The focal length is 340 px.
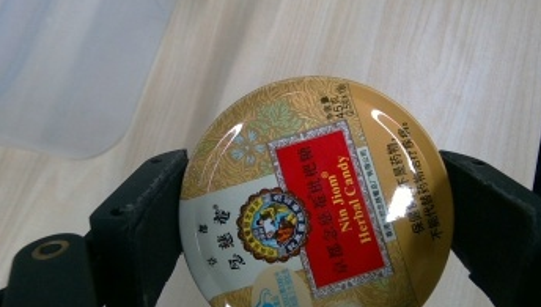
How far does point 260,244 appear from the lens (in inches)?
3.13

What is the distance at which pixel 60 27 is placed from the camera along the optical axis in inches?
8.11

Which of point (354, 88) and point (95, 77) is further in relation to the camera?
point (95, 77)

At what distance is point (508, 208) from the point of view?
0.069 meters

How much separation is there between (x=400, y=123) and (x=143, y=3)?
186mm

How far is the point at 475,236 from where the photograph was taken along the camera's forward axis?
0.079 meters

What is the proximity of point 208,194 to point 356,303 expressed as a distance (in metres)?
0.043

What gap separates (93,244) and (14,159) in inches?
6.55

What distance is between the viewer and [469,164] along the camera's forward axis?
0.084m

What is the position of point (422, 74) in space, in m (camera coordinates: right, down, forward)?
(0.090, -0.046, 0.198)

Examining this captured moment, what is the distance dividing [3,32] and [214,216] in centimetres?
21.0

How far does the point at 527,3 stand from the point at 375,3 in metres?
0.095

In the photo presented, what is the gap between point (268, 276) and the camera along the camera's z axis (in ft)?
0.261

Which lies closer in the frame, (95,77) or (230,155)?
(230,155)

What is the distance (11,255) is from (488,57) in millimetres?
291

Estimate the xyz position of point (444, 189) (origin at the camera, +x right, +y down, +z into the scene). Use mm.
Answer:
(42, 9, 80)

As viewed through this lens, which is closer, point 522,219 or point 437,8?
point 522,219

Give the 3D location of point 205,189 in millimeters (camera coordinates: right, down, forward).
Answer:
(-15, 9, 81)

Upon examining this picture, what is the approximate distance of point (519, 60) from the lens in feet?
0.650

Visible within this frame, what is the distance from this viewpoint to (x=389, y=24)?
0.203m

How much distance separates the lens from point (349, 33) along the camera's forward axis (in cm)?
20.3
